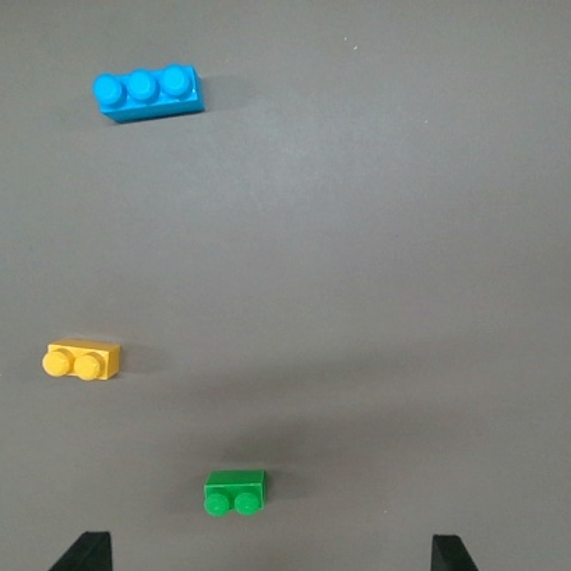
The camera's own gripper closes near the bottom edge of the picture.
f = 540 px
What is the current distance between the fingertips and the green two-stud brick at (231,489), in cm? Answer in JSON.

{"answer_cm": 44}

